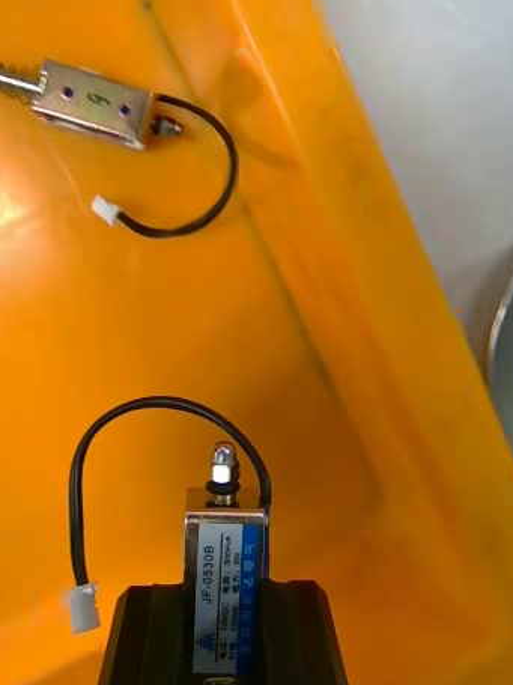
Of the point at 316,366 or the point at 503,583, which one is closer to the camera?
the point at 503,583

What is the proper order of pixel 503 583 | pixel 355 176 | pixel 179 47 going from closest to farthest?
1. pixel 355 176
2. pixel 503 583
3. pixel 179 47

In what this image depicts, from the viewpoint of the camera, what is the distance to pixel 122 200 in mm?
171

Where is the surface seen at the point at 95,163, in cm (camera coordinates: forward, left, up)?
(16.8, 4.7, 5.2)

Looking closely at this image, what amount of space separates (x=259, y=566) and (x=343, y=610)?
91 mm

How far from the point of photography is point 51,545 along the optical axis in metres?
0.190

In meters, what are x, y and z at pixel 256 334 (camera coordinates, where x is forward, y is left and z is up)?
(0.186, 0.000, 0.002)

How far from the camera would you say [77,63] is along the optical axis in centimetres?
16.2

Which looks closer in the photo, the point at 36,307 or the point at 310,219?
the point at 310,219

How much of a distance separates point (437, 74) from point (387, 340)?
104 millimetres

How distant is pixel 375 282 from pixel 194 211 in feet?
0.245

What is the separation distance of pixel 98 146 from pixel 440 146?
10.5 cm

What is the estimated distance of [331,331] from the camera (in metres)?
0.167

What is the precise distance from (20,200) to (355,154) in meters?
0.103

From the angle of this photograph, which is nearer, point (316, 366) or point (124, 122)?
point (124, 122)

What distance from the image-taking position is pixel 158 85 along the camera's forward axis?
0.166 meters

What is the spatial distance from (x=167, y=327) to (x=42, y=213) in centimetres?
5.0

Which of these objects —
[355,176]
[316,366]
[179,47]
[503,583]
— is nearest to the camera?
[355,176]

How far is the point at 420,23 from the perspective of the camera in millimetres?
177

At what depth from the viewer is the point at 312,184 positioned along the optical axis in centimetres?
11.4

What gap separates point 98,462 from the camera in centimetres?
18.7

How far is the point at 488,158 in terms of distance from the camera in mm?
189

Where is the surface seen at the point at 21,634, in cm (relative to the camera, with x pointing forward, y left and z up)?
(19.4, 7.8, -9.7)
